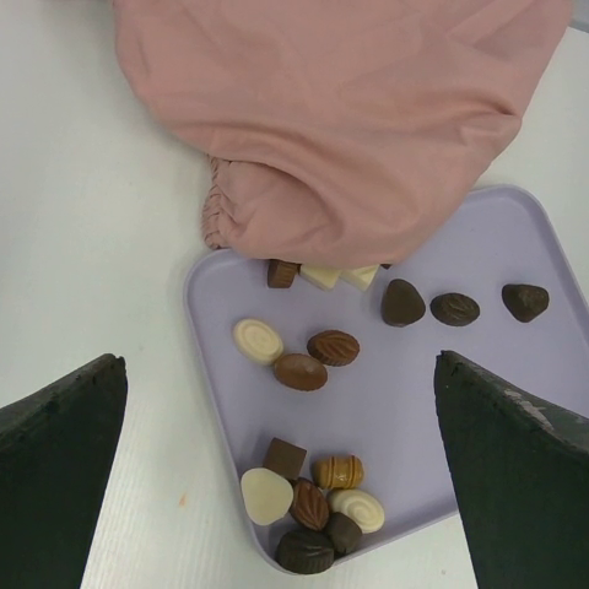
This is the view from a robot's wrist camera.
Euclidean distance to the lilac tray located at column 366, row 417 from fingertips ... 24 cm.
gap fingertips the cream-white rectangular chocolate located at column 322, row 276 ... 23 cm.
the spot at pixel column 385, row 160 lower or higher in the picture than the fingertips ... Higher.
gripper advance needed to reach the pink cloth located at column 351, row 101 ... 28 cm.
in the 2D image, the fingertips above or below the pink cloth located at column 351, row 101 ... Below.
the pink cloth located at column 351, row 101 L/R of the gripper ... Right.
